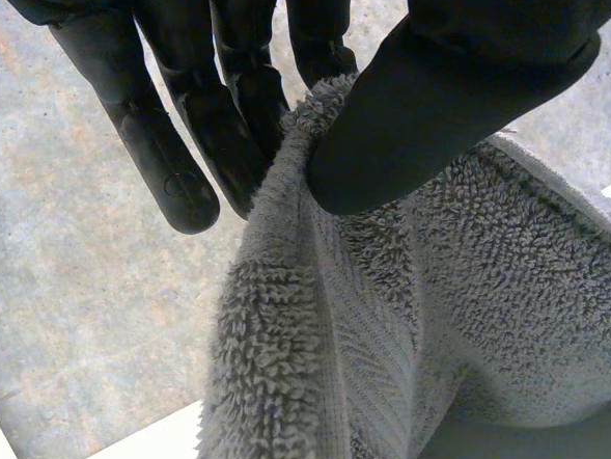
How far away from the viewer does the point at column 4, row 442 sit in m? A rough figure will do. 0.56m
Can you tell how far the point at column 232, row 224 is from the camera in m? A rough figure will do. 0.64m
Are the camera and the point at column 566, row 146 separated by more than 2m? no
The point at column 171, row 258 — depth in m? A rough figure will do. 0.62m
